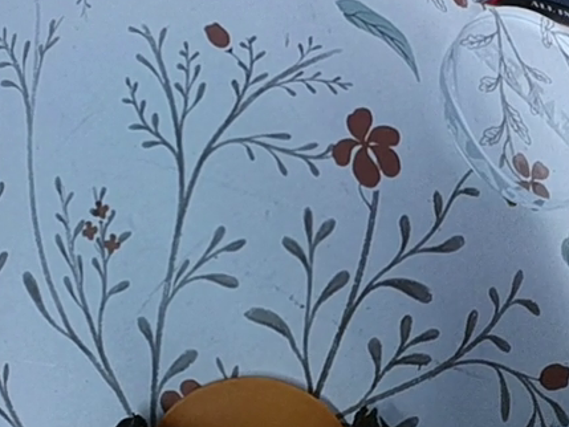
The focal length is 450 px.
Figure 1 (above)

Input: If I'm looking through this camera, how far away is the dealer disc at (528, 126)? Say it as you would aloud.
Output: One hundred fifteen millimetres
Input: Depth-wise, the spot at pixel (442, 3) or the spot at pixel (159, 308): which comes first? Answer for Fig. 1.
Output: The spot at pixel (159, 308)
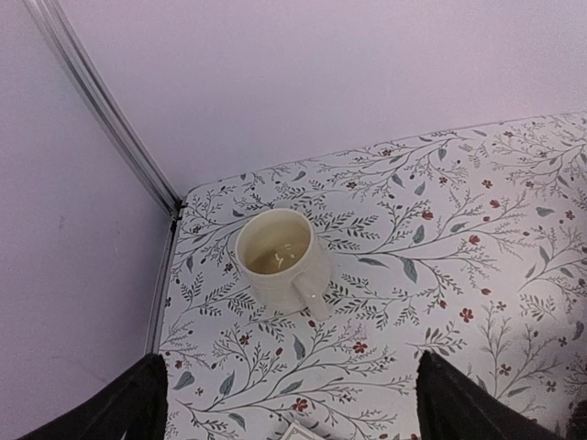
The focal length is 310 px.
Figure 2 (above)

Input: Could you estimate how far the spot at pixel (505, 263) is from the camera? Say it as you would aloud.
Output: Three hundred twenty-four millimetres
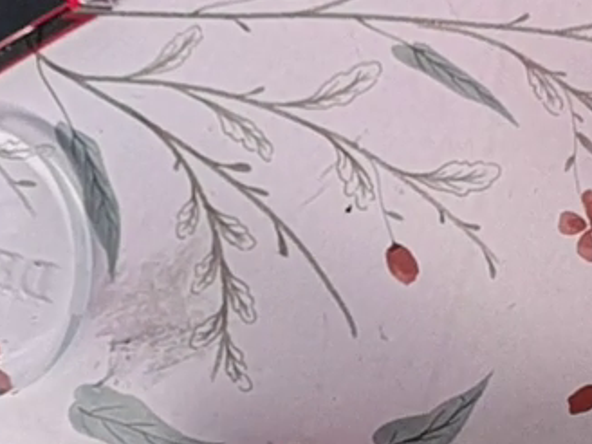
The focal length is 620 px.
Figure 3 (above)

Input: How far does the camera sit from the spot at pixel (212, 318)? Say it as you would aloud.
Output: One hundred twenty millimetres
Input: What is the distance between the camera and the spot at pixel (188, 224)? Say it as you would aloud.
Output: One hundred twenty-two millimetres
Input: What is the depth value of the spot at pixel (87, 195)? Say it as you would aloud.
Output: One hundred twenty-four millimetres
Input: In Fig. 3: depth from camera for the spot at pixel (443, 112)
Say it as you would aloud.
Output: One hundred twenty-three millimetres
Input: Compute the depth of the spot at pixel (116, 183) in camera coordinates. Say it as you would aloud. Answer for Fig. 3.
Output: One hundred twenty-three millimetres
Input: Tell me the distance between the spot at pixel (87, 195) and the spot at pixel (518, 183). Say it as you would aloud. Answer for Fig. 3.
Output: Ninety millimetres
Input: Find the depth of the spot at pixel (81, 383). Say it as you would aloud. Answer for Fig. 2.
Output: Two hundred eighty-eight millimetres
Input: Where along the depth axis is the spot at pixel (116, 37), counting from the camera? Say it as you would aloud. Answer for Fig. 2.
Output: Three hundred forty-eight millimetres
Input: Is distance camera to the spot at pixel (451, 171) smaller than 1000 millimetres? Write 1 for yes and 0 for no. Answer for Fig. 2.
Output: 1
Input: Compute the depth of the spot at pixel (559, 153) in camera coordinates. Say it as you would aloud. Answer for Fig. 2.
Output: Three hundred ninety-eight millimetres
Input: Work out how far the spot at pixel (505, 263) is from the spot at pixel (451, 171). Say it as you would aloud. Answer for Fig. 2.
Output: One hundred seventy-two millimetres
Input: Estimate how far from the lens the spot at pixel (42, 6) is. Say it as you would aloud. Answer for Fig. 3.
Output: One hundred twenty-three millimetres
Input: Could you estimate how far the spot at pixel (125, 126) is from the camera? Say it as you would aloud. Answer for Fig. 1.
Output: One hundred eight millimetres
